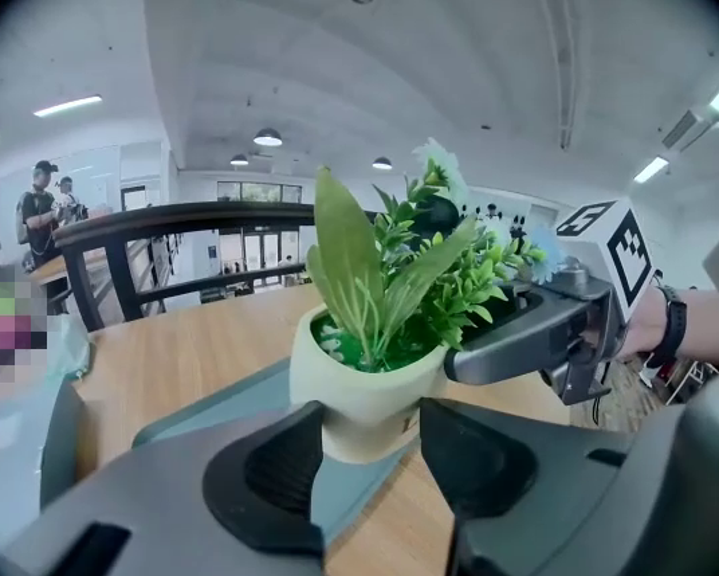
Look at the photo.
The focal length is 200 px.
Query: What depth does the camera see the spot at [217, 399] at in cm?
Result: 24.2
Query: Tell me the distance from the viewpoint to the pot at [361, 399]. (Unit: cm)
Result: 8.4
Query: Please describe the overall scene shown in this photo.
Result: A potted plant with green leaves and pale flowers is at the centre of the view, above a light wooden table with a flat grey-blue object on it. Grey gripper parts surround the plant, and a forearm wearing a black wristband is visible on the right. The background is a bright indoor space with ceiling lights, a dark railing and people standing on the left.
Query: Next: the point at [298, 216] or the point at [251, 308], which is closer to the camera?
Result: point at [251, 308]
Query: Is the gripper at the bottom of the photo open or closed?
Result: The gripper is open, with its two black-tipped jaws apart.
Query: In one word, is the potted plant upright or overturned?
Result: Upright
